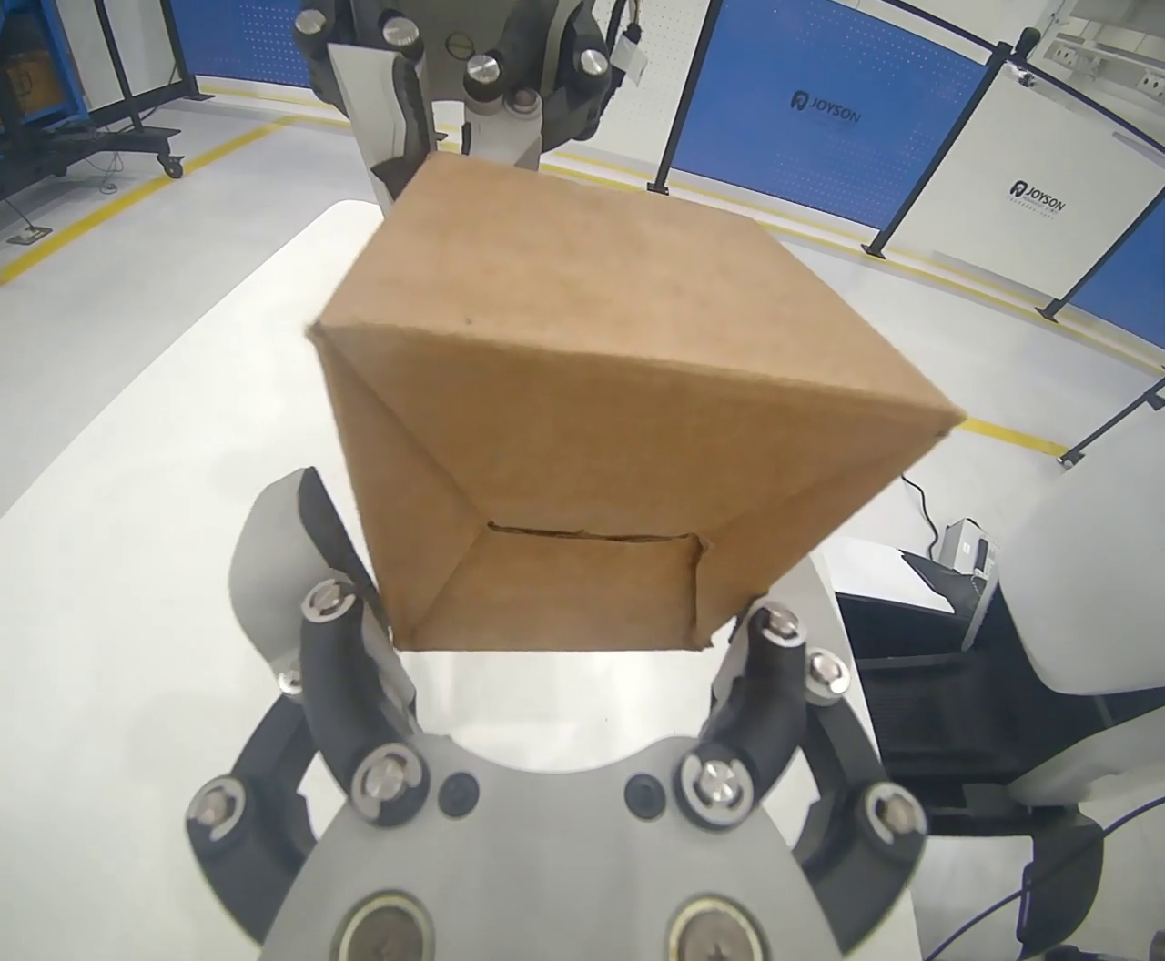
Give your best guess for how wide the cardboard at x=604, y=411 is. (Unit: centimeters)
Answer:
Approx. 9 centimeters
